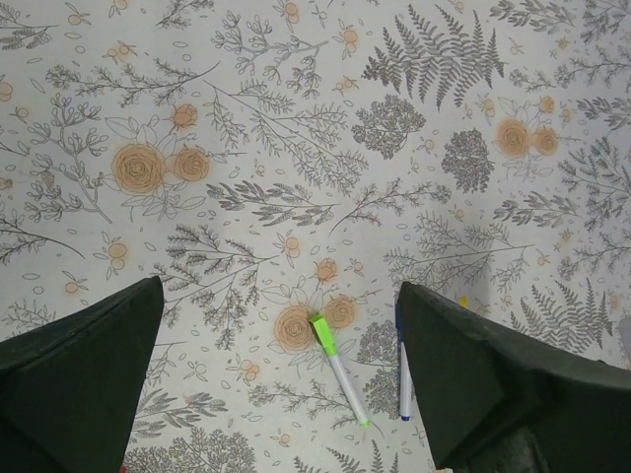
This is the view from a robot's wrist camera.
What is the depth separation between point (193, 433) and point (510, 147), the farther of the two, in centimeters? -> 11.0 cm.
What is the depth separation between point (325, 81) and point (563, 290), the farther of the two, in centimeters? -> 8.1 cm.
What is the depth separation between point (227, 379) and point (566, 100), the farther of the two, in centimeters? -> 12.6 cm.
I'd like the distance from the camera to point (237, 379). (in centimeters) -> 34.1 cm.
